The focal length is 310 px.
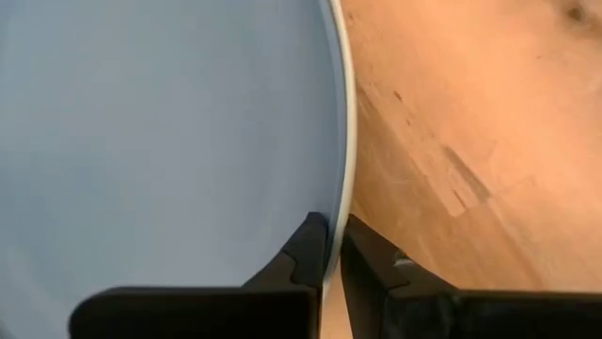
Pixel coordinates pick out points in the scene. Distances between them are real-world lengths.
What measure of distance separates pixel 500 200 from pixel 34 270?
236 mm

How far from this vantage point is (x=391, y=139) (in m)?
0.138

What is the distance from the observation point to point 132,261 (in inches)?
6.03

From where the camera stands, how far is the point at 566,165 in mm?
115

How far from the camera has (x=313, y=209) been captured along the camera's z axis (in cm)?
11.8

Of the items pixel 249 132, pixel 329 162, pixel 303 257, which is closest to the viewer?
pixel 303 257

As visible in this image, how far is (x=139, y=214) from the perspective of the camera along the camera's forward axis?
15.4 centimetres

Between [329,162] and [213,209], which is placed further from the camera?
[213,209]

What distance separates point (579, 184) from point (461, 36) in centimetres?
7.5

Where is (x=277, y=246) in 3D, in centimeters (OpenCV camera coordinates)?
(-1.0, 3.1, 12.5)

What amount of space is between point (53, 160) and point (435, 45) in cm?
20.6

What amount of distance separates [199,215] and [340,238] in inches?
3.11

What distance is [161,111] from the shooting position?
15.3 cm

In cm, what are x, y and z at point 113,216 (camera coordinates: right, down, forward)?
(-10.0, 2.4, 15.8)

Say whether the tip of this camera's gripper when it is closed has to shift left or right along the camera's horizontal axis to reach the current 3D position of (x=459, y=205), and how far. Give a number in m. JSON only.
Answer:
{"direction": "right", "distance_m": 0.055}

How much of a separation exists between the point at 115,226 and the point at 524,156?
193 millimetres

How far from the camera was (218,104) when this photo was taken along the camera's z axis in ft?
0.475

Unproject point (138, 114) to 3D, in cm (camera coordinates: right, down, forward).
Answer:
(-8.5, -2.9, 15.5)

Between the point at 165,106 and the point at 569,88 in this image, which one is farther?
the point at 165,106

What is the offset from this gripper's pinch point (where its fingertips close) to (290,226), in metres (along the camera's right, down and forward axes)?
(-0.016, 0.004, 0.015)

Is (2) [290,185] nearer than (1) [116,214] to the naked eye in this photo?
Yes

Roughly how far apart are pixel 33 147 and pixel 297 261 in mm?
183

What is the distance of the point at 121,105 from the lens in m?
0.157

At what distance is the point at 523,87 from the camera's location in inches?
4.81

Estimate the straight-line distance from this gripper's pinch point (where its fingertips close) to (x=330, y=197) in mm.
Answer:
10

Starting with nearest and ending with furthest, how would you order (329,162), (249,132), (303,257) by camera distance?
(303,257), (329,162), (249,132)

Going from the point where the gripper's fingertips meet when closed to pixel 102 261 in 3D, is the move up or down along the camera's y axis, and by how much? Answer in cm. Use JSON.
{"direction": "down", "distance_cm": 2.9}
